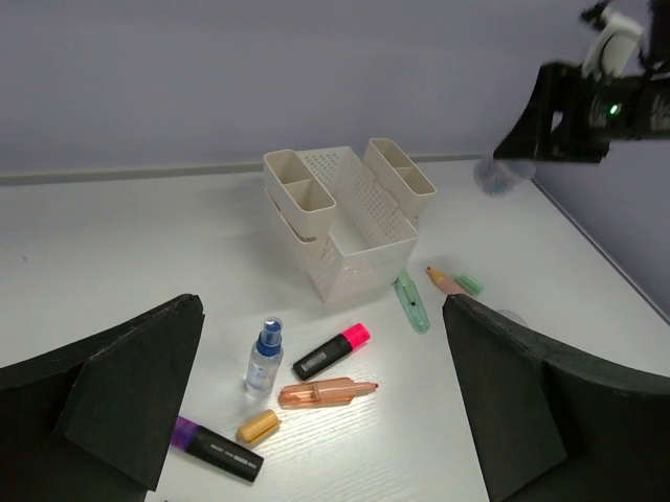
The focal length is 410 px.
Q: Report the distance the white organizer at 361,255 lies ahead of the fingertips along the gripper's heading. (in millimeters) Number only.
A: 229
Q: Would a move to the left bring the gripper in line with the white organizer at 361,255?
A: No.
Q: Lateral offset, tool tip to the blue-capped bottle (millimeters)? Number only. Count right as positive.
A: -60
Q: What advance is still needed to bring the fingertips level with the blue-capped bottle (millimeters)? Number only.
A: 90
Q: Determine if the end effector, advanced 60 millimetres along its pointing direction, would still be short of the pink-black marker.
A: Yes.
